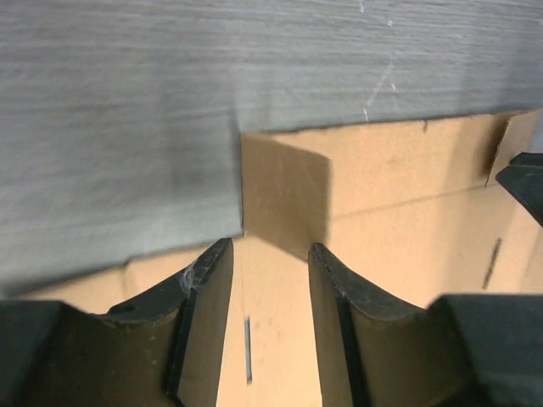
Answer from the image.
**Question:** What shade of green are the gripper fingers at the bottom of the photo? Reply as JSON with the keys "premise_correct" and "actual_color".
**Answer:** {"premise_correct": false, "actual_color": "black"}

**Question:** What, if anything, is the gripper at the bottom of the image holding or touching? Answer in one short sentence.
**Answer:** Its fingers are open around a raised flap and don't appear to be gripping anything firmly, though whether they touch it is unclear.

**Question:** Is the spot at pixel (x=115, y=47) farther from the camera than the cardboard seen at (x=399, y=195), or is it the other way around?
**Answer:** cardboard seen at (x=399, y=195)

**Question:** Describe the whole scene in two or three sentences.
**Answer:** A close-up view looks down at a grey, wood-grained surface with a tan piece of cardboard, creased and slotted, lying on it. Black gripper fingers reach in from the bottom edge, and another dark, pointed part shows at the right edge. One flap of the cardboard stands up near the middle and looks slightly blurred.

